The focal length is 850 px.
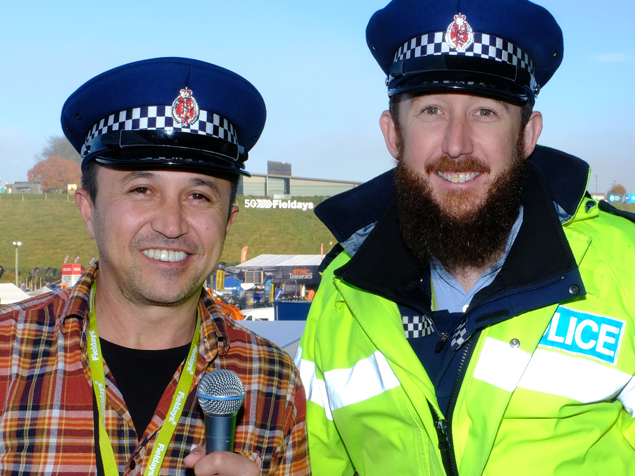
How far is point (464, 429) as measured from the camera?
1.75 meters

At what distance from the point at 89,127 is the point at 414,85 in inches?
31.5

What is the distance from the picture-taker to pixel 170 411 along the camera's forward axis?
1790mm

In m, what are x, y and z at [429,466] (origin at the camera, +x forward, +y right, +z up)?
(1.77, 0.23, -0.48)

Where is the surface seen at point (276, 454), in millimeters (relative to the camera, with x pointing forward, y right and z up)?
(1893, -92, -488)

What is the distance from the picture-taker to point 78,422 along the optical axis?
5.69ft

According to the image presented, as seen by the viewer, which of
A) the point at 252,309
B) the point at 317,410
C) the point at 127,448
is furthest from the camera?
the point at 252,309

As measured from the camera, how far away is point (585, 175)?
2.04 metres

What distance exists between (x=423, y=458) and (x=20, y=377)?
2.82 ft

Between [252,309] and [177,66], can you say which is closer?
[177,66]

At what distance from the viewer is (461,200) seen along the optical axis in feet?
6.76

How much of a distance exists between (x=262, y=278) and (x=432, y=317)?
2081 inches

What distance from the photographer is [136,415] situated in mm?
1840

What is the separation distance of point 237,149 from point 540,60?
0.85m

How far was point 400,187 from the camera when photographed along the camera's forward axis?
2.19 meters

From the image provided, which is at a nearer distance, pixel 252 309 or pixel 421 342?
pixel 421 342

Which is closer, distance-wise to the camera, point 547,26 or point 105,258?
point 105,258

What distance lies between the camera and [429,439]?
69.7 inches

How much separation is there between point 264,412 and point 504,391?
1.75ft

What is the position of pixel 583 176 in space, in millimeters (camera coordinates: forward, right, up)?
(2036, 626, 143)

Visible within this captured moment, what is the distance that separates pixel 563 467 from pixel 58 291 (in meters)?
1.20

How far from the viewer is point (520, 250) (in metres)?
1.89

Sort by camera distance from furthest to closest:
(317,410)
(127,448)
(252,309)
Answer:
(252,309) → (317,410) → (127,448)
